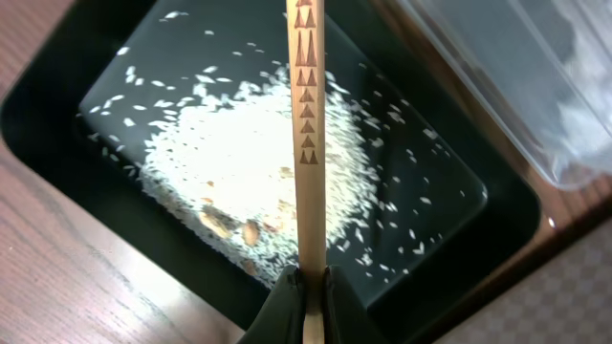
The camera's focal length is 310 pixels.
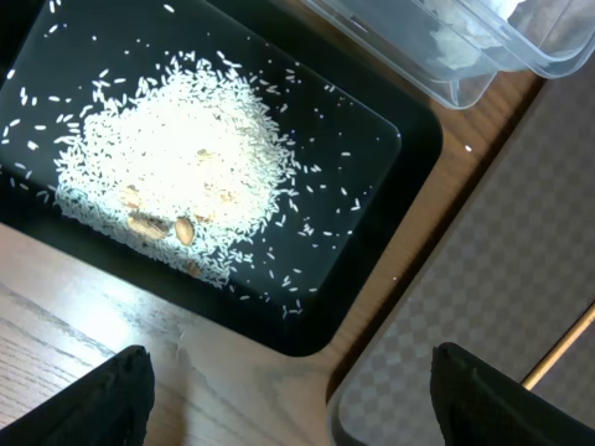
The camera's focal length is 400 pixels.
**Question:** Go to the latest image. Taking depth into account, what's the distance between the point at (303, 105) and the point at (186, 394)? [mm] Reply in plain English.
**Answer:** Measured in 3D, the distance from the point at (303, 105) to the point at (186, 394) is 230 mm.

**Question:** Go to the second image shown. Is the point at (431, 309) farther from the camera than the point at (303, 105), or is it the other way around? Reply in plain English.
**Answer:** Of the point at (431, 309) and the point at (303, 105), the one sitting further away is the point at (431, 309).

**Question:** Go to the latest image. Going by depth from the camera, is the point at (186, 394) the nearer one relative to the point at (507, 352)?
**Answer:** yes

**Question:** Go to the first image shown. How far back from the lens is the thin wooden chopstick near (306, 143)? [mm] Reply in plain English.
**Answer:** The z-distance from the camera to the thin wooden chopstick near (306, 143) is 78 mm.

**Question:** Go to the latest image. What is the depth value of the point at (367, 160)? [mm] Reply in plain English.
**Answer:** Along the camera's viewing axis, the point at (367, 160) is 296 mm out.

